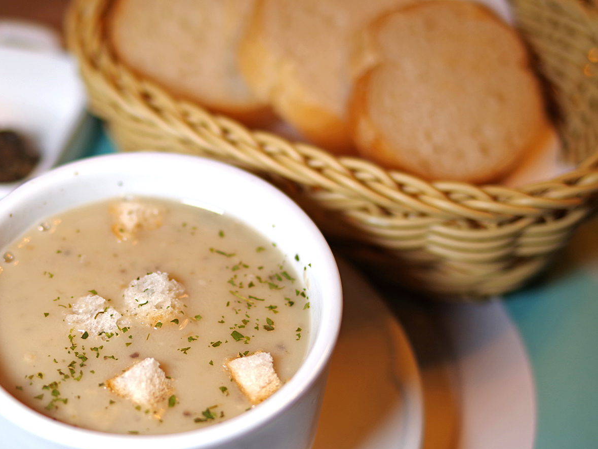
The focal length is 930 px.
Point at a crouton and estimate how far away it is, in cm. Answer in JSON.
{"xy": [142, 383], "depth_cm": 23.8}
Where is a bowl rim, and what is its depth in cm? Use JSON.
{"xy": [135, 441], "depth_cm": 22.1}
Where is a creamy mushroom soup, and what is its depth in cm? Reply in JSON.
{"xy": [142, 317], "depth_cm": 26.0}
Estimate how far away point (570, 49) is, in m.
0.338
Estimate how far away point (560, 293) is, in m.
0.337
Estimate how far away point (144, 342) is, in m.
0.257
